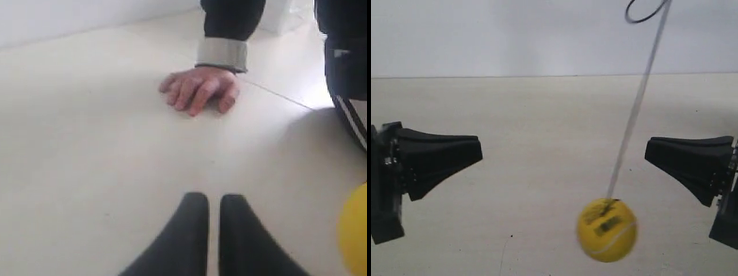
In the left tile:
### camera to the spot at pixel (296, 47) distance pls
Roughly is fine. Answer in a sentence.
The z-distance from the camera to the spot at pixel (296, 47) is 116cm.

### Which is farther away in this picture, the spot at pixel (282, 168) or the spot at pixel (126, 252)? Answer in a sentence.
Of the spot at pixel (282, 168) and the spot at pixel (126, 252), the more remote from the camera is the spot at pixel (282, 168).

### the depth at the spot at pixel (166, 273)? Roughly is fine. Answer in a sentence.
The camera is separated from the spot at pixel (166, 273) by 8cm.

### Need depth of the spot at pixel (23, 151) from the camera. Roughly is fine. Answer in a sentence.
The spot at pixel (23, 151) appears at a camera distance of 54cm.

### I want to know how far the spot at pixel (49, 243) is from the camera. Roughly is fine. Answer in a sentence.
The image puts the spot at pixel (49, 243) at a depth of 43cm.

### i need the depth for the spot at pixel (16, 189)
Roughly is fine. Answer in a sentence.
From the viewpoint of this photo, the spot at pixel (16, 189) is 48cm away.

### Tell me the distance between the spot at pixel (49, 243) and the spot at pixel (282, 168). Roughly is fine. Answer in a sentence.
The 3D distance between the spot at pixel (49, 243) and the spot at pixel (282, 168) comes to 32cm.

